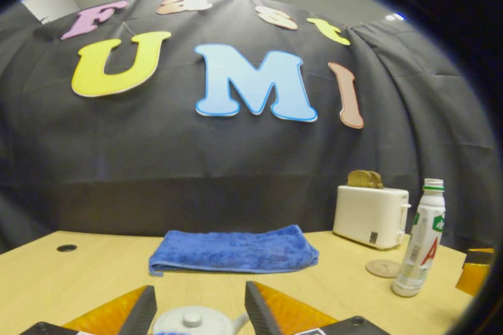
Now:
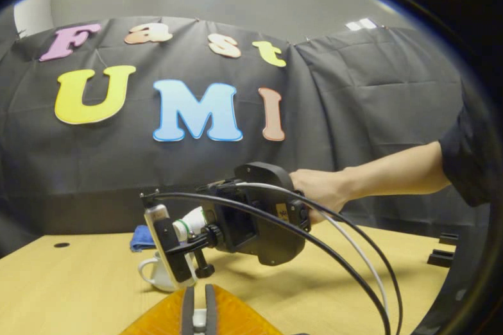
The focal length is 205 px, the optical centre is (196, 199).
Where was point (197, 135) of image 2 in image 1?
[257, 110]
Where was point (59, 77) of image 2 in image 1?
[81, 50]
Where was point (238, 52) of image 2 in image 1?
[294, 24]
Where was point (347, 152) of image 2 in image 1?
[431, 151]
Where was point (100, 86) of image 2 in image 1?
[127, 54]
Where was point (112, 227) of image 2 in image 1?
[136, 229]
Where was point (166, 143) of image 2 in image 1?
[214, 119]
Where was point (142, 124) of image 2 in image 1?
[181, 95]
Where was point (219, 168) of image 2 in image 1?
[288, 157]
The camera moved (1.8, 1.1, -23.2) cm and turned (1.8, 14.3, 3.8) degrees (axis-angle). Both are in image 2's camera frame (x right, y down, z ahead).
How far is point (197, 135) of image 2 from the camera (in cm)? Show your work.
Same point in image 1: (257, 110)
Lens distortion: too large to triangulate
Estimated depth ≈ 79.5 cm
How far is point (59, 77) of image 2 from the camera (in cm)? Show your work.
Same point in image 1: (81, 50)
Lens distortion: too large to triangulate
Estimated depth ≈ 62.3 cm
